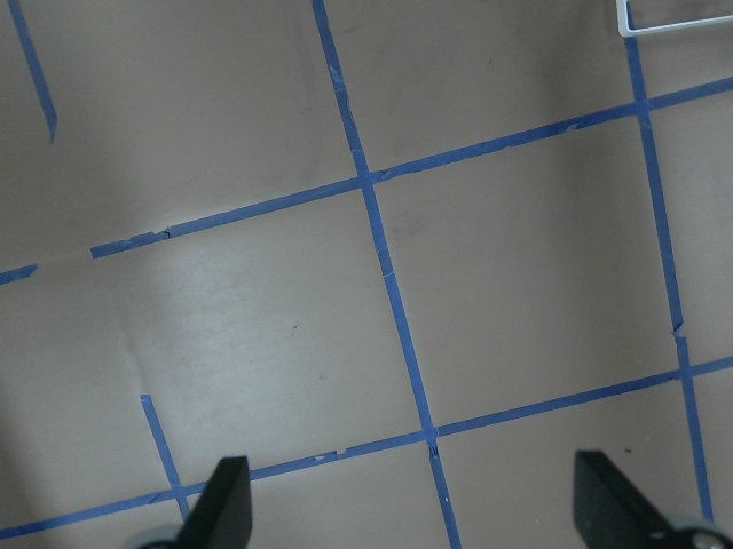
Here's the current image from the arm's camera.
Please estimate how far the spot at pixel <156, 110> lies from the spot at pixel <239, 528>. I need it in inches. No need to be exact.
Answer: 16 in.
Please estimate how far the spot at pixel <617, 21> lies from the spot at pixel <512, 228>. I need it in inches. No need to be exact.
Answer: 7 in.
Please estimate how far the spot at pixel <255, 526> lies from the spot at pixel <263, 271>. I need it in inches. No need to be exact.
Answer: 10 in.
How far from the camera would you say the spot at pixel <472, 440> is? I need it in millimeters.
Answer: 489 mm.
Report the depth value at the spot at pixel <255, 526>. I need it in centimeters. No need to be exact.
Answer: 51 cm.
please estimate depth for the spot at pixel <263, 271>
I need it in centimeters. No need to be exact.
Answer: 46 cm.
